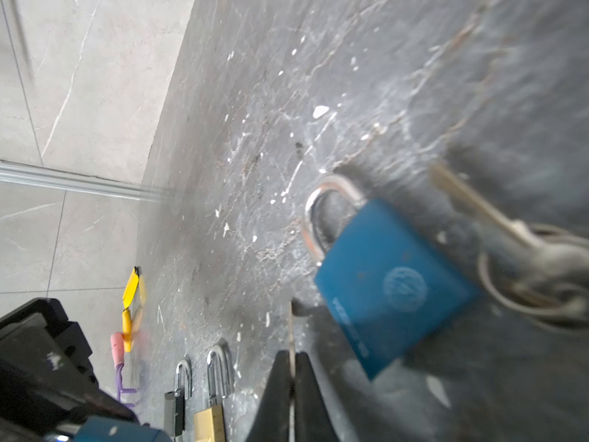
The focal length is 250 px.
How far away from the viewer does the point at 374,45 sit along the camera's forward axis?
0.307 ft

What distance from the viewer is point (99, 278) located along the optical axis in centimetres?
67.7

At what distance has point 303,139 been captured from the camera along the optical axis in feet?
0.404

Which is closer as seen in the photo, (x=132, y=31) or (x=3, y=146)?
(x=132, y=31)

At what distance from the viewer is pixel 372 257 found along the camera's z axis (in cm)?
7.0

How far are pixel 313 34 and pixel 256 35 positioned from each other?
0.246ft

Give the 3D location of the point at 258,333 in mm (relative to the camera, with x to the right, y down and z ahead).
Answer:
(-20, 59, 139)

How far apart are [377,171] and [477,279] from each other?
0.141ft

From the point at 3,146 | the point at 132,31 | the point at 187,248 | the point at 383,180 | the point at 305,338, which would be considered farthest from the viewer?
the point at 3,146

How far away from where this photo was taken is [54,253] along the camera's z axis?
2.103ft

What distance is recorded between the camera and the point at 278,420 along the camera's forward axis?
63 millimetres

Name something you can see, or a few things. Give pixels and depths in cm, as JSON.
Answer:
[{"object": "silver key", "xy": [291, 336], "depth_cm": 10.2}]

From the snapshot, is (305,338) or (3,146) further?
(3,146)

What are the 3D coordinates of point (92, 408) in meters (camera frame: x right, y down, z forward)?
(-0.088, 0.077, 0.106)

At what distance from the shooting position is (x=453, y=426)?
63 millimetres

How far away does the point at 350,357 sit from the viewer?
0.089 metres

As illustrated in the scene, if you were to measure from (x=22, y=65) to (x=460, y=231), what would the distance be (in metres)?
0.688

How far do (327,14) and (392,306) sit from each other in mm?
125
